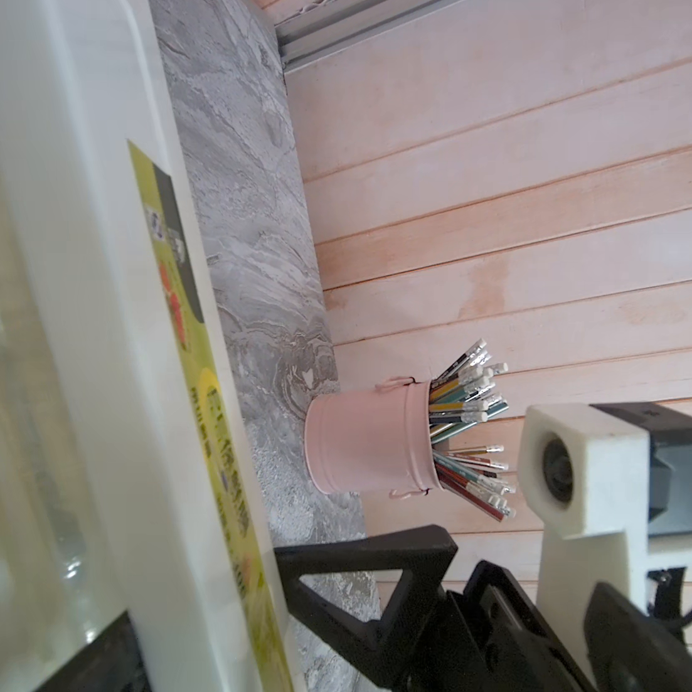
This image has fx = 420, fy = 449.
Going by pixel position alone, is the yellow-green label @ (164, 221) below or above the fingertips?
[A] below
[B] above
B
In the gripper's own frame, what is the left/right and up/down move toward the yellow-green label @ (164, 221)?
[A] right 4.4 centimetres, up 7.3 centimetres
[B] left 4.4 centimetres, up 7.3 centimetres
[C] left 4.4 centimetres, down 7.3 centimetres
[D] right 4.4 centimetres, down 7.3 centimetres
B
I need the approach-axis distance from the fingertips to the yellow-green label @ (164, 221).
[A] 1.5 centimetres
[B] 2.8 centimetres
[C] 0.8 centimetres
B
